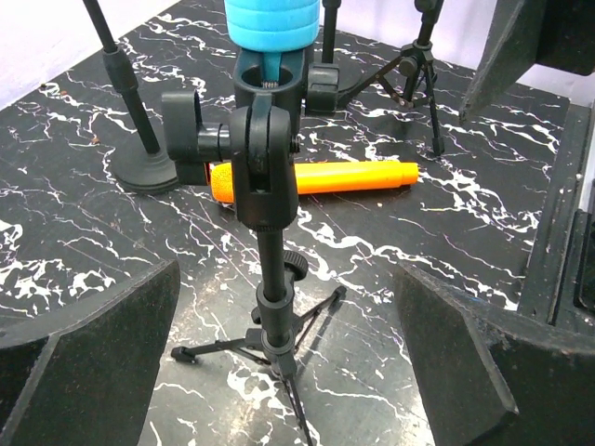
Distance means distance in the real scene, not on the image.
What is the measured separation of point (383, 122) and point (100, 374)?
482mm

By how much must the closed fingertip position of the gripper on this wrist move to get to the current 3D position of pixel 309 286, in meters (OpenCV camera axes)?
(0.020, 0.042, 0.212)

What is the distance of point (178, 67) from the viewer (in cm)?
57.9

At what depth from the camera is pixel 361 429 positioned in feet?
0.954

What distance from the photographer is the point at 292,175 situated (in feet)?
0.358

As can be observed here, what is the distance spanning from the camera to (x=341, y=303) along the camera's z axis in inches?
13.85

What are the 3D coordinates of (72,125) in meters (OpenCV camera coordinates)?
(-0.302, -0.139, 0.500)

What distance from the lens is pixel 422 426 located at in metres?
0.292

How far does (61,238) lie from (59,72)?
13.09 inches

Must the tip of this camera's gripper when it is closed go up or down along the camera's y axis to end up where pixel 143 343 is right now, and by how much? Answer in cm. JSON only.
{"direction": "down", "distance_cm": 1.9}

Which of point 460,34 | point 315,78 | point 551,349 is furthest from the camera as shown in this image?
point 460,34

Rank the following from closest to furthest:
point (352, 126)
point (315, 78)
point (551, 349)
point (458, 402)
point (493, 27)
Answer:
point (551, 349), point (458, 402), point (315, 78), point (493, 27), point (352, 126)

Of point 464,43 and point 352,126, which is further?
point 464,43

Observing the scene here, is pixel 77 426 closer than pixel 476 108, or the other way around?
pixel 77 426

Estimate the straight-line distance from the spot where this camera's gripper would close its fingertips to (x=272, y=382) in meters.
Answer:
0.199

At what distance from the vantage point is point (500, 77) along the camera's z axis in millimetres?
241

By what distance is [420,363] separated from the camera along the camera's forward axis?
121mm

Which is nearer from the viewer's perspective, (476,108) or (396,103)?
(476,108)

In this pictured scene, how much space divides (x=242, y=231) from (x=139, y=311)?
11.35 inches

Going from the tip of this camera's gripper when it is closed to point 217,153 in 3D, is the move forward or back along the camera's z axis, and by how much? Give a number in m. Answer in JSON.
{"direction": "back", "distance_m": 0.047}

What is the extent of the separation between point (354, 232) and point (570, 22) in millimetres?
242

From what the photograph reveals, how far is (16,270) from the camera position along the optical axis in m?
0.372

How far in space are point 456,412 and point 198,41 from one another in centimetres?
67.4

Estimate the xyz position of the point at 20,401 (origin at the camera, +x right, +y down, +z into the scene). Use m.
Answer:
(-0.047, 0.031, 0.063)

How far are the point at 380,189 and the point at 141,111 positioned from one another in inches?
11.15

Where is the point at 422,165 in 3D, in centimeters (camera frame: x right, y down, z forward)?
(16.5, -7.5, 45.4)

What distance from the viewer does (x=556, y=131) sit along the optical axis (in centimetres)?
49.1
